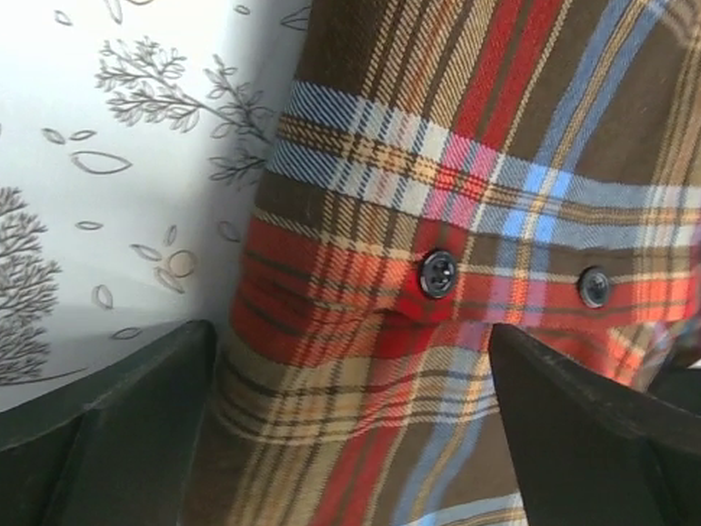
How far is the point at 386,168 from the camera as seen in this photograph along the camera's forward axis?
122 mm

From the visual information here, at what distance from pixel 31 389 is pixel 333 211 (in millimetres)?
80

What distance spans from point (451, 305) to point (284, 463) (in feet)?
0.199

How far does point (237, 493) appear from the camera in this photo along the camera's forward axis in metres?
0.148

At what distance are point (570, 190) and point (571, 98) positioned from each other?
2.7cm

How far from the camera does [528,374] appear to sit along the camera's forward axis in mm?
113

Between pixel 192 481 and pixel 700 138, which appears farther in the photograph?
pixel 700 138

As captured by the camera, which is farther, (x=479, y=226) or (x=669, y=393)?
(x=669, y=393)

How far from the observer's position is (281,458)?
148 millimetres

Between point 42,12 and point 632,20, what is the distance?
5.33 inches

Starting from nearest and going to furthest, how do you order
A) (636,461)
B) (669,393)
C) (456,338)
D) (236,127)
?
(636,461) < (236,127) < (456,338) < (669,393)

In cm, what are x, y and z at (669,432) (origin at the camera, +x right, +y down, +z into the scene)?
(4.4, 2.3, 7.7)

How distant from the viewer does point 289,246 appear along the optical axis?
125mm

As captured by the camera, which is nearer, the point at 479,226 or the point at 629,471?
the point at 629,471

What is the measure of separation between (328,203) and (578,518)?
7.4 centimetres

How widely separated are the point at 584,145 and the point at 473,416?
9.1 cm

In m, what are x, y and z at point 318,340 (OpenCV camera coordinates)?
(-0.007, 0.018, 0.134)

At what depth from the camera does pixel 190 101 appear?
12.3cm

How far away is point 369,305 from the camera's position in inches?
5.22

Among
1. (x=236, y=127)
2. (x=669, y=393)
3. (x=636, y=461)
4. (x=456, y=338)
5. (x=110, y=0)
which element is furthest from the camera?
(x=669, y=393)

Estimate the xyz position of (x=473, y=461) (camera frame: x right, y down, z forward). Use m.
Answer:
(0.043, 0.070, 0.199)

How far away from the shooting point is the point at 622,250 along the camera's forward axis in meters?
0.184

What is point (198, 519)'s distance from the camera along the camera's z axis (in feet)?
0.499
